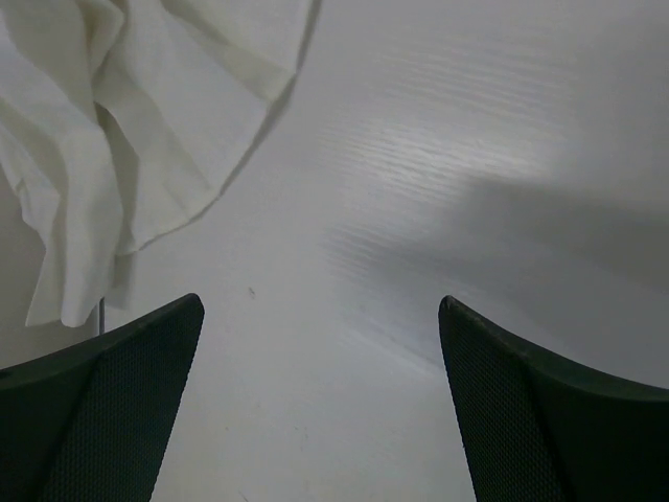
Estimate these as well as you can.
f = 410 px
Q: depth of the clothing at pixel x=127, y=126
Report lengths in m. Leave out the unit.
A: 0.271
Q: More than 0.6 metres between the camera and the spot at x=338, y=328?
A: no
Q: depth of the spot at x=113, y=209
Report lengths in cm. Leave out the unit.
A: 29.1
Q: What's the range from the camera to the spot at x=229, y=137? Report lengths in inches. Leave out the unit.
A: 9.6
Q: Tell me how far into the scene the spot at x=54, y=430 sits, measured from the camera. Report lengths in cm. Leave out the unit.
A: 7.2
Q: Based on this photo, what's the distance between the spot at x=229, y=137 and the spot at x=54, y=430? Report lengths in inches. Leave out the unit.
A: 7.9
